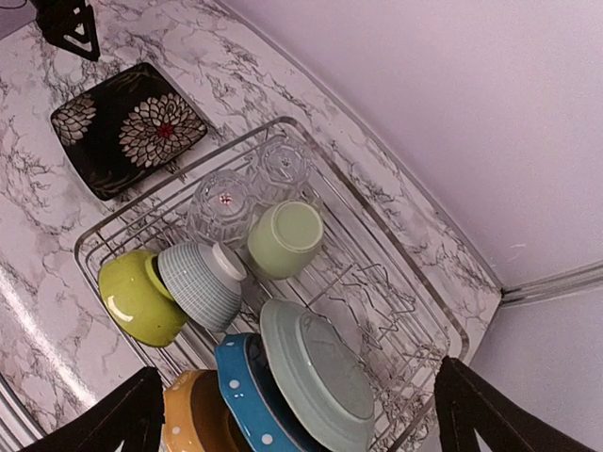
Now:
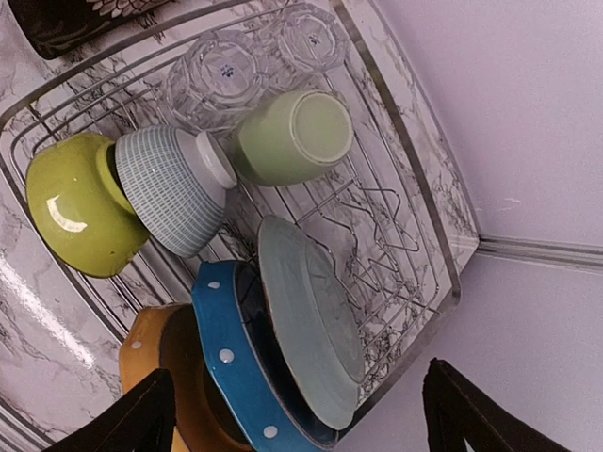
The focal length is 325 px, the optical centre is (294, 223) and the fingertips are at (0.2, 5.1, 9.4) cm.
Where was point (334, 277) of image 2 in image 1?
[336, 340]
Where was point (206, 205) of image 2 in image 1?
[223, 291]
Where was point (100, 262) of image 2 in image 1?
[151, 333]
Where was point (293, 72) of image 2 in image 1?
[275, 189]
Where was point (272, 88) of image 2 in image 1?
[264, 204]
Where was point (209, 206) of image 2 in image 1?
[225, 292]
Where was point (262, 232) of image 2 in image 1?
[264, 308]
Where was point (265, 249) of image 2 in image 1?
[265, 319]
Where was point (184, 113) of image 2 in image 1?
[204, 232]
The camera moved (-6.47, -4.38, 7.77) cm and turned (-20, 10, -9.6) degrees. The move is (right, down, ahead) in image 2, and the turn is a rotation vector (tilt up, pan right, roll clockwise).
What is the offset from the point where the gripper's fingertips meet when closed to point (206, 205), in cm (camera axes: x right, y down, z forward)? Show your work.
Same point in image 1: (223, 291)
Lens distortion: small
Without the rotation = (223, 291) rotated by (20, -10, 9.6) degrees = (159, 159)
Shift in x = 159 − 206 = -47 px
Pixels from centre = 159 − 294 = -135 px
Depth = (focal length × move right − pixels from centre × move ahead) / shift = (325 × (-6.47) − (-135) × 7.77) / (-47) = (-2102.75 − (-1048.95)) / (-47) = -1053.8 / (-47) = 22.4 cm
Right of the camera ≈ -6.2 cm
Down from the camera ≈ -1.3 cm
Offset = (right, down, depth) − fingertips = (-6.2, -1.3, 22.4) − (0.2, 5.1, 9.4) = (-6.4, -6.4, 13.0) cm
If I closed now, would that point be between the fingertips? no
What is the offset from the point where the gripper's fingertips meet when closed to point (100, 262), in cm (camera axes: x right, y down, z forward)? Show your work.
Same point in image 1: (151, 333)
Lens distortion: too large to triangulate
Depth ≈ 18.3 cm
Right of the camera ≈ -12.5 cm
Down from the camera ≈ 2.5 cm
Offset = (right, down, depth) − fingertips = (-12.5, 2.5, 18.3) − (0.2, 5.1, 9.4) = (-12.7, -2.6, 8.9) cm
If I closed now, would that point be between the fingertips? no
